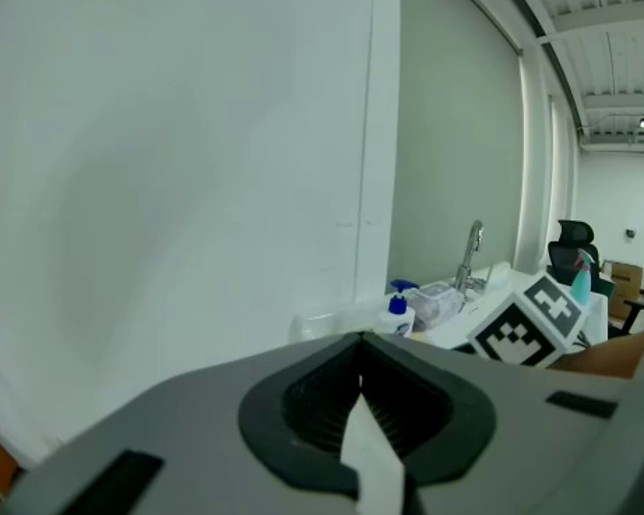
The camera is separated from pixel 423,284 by 89.7 centimetres.
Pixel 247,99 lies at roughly 32.2 centimetres from the camera.
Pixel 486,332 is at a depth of 14.8 centimetres.
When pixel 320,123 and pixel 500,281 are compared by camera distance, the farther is pixel 500,281.
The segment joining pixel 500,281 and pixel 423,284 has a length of 34.1 centimetres.
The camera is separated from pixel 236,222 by 38.0 centimetres.
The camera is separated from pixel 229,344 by 43.3 centimetres.
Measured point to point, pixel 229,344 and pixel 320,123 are 49.4 centimetres apart.
